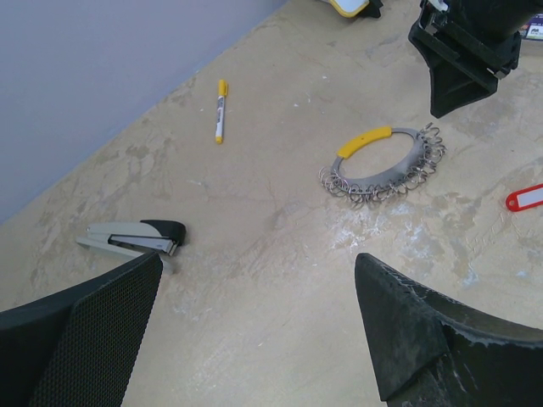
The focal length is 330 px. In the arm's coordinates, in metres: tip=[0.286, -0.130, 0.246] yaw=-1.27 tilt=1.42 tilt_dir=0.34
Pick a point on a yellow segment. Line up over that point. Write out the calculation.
Yellow segment: pixel (379, 133)
Where the gripper would land: (325, 351)
Error right in the picture ~ 0.099 m
Error up in the picture ~ 0.266 m
Picture right, in the arm's axes = (cos(yaw), sin(yaw)) = (cos(-1.27), sin(-1.27)) = (0.296, -0.955)
Picture up, in the arm's axes = (-sin(yaw), cos(yaw)) = (0.955, 0.296)
Move = error right * picture right + error up * picture up = 0.099 * (0.296, -0.955) + 0.266 * (0.955, 0.296) = (0.283, -0.016) m
Target = tip + move = (0.286, -0.130) + (0.283, -0.016) = (0.569, -0.146) m
Length of the move = sqrt(0.283**2 + (-0.016)**2) = 0.283 m
Lined up to begin with (within 0.02 m)? 0.283 >= 0.02, so no
